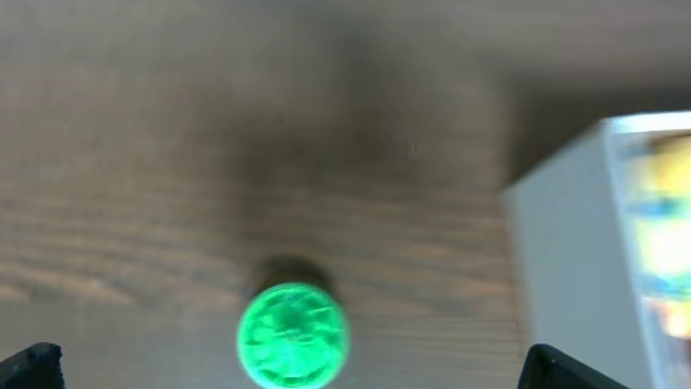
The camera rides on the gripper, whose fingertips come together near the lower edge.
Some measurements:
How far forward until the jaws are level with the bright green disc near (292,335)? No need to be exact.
10 centimeters
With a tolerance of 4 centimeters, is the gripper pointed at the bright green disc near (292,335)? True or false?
false
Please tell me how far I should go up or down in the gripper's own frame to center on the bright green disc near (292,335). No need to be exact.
8 centimeters down
